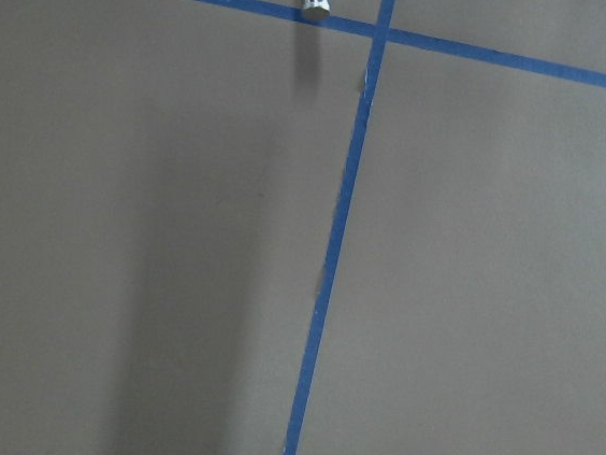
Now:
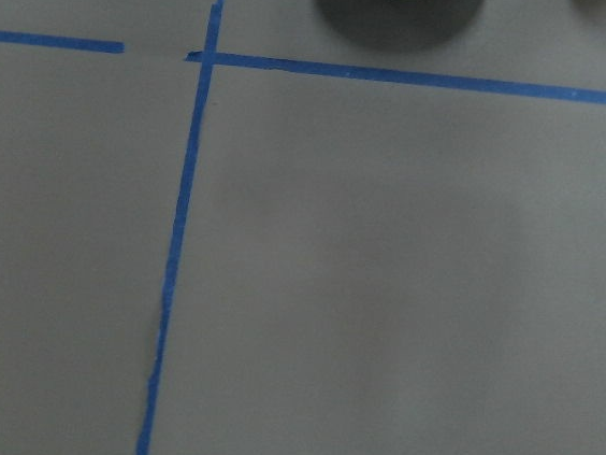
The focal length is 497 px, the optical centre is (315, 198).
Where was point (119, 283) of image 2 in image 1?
out of view
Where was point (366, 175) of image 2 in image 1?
[18, 64]
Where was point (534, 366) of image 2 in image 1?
[154, 257]
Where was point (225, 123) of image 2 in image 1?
out of view
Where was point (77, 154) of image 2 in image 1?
out of view
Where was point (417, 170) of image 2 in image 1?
[67, 63]
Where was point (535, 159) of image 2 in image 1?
[181, 62]
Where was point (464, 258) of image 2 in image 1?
[102, 153]
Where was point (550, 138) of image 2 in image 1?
[198, 42]
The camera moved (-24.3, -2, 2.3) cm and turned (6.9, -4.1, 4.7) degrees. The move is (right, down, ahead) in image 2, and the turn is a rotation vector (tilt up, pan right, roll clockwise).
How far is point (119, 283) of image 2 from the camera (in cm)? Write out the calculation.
Match in image 1: out of view, so can't triangulate
Depth ≈ 38.3 cm
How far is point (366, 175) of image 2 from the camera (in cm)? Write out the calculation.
Match in image 1: (18, 64)
Lens distortion: small
With the camera's turn undone = (18, 64) rotated by (-6.9, 4.1, -4.7) degrees = (63, 152)
Parallax in x = 63 - 366 = -303 px
Pixels from centre = 63 - 315 = -252 px
Depth = (focal length × move right - pixels from centre × move ahead) / parallax = (497 × (-24.3) - (-252) × 2.3) / (-303) = (-12077.1 - (-579.6)) / (-303) = -11497.5 / (-303) = 37.9 cm
